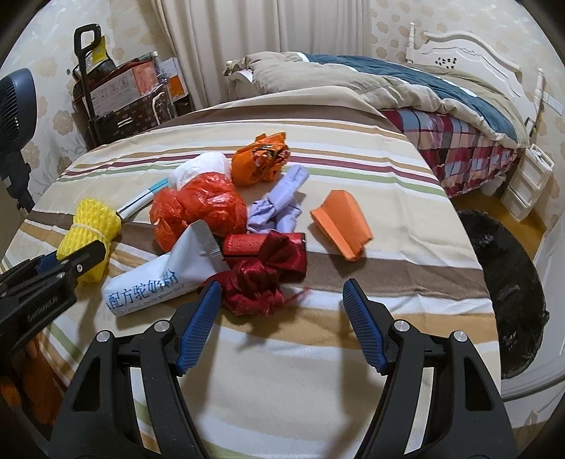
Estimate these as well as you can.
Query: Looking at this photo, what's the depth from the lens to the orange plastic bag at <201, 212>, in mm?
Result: 137 mm
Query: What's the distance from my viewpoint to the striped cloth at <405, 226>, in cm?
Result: 15.9 cm
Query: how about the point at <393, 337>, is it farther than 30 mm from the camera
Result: yes
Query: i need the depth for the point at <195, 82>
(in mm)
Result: 1447 mm
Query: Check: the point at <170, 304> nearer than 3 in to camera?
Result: no
